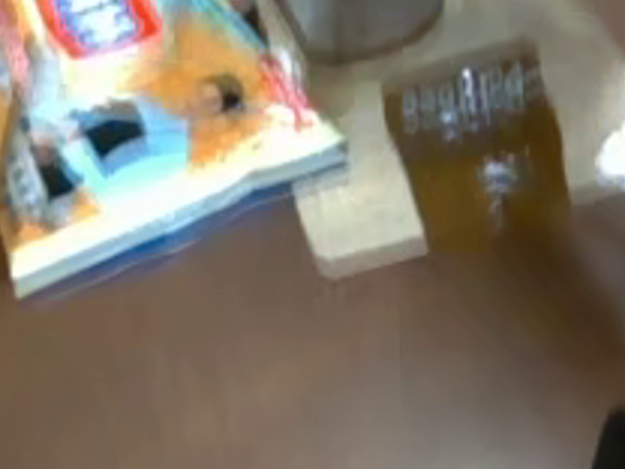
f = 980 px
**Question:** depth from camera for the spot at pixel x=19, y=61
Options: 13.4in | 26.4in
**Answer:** 13.4in

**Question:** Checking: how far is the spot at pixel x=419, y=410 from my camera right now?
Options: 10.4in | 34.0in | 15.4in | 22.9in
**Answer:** 15.4in

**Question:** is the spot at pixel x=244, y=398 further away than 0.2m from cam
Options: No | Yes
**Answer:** Yes

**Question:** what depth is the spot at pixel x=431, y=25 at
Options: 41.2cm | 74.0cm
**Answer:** 41.2cm

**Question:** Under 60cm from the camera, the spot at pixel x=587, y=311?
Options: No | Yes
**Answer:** Yes

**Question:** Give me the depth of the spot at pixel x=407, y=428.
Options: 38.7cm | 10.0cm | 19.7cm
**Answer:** 38.7cm

